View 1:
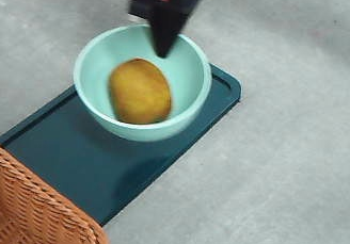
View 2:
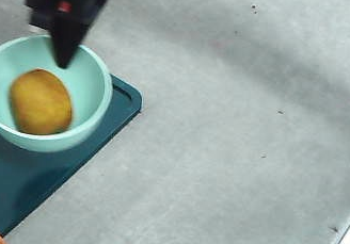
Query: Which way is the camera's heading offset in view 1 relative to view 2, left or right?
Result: Left
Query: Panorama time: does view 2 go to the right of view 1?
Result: Yes
